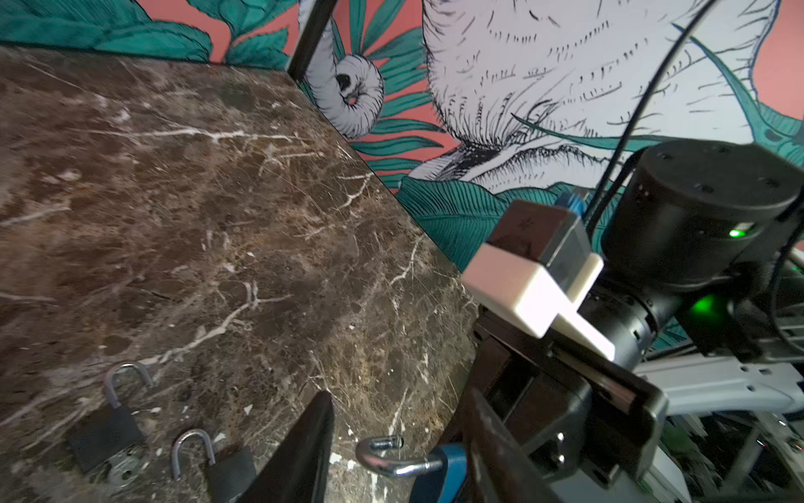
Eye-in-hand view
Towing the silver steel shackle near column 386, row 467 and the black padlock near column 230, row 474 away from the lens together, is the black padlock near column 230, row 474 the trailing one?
no
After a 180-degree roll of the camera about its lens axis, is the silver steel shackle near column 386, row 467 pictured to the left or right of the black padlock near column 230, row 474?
left
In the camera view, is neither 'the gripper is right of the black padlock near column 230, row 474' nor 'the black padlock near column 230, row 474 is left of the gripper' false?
yes
